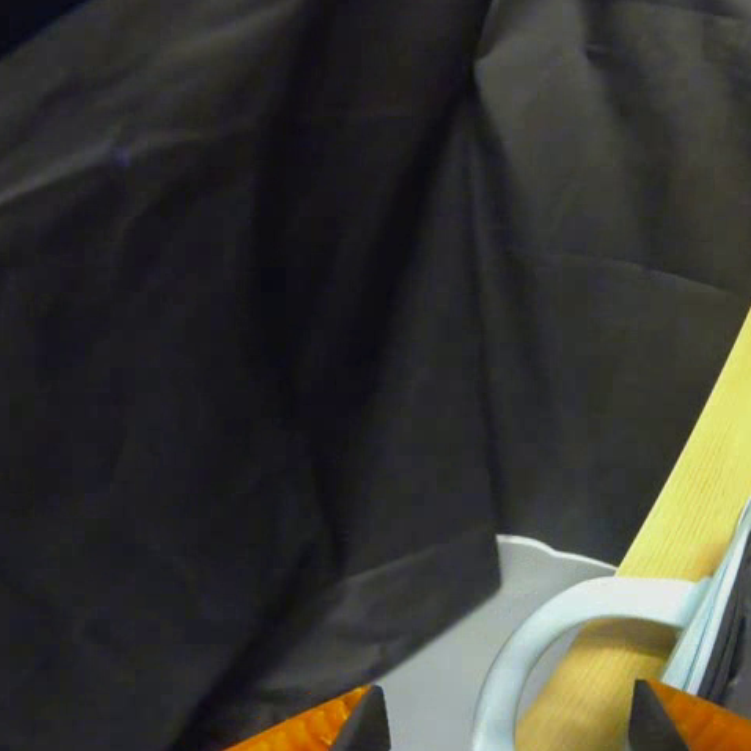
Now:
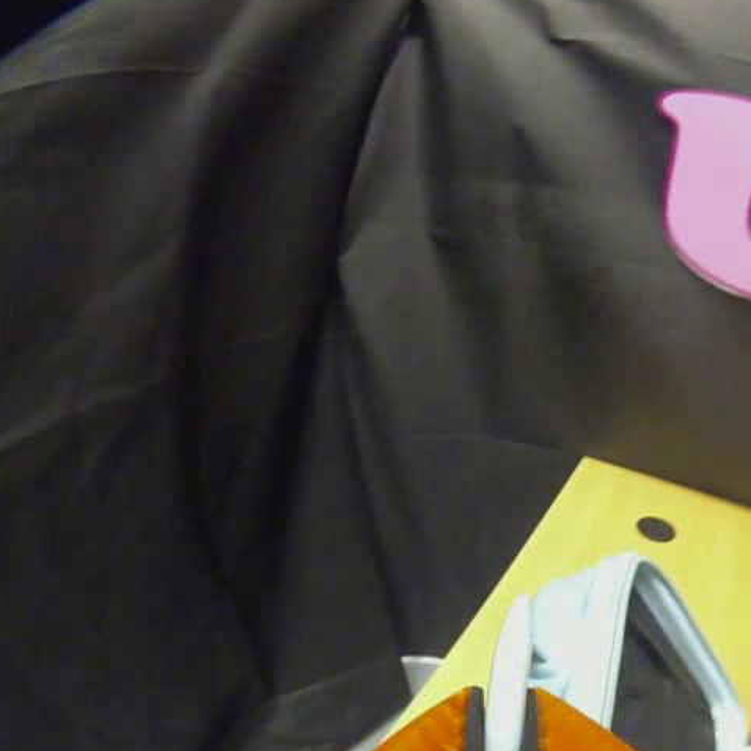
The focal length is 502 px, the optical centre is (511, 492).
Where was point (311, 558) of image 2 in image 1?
[407, 404]
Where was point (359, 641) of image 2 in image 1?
[449, 509]
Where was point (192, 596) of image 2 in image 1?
[253, 437]
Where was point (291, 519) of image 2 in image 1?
[389, 351]
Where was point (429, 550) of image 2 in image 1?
[548, 407]
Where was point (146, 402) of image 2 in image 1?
[223, 162]
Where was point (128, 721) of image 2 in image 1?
[151, 609]
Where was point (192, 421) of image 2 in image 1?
[281, 197]
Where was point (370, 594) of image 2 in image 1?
[469, 457]
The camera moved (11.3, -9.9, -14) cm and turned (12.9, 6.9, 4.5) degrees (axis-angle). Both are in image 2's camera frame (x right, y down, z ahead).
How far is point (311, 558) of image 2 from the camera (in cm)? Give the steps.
In image 1: (407, 404)
Lens distortion: too large to triangulate
Estimated depth ≈ 80.8 cm
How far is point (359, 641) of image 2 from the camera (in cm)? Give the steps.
In image 1: (449, 509)
Lens distortion: too large to triangulate
Estimated depth ≈ 94.8 cm
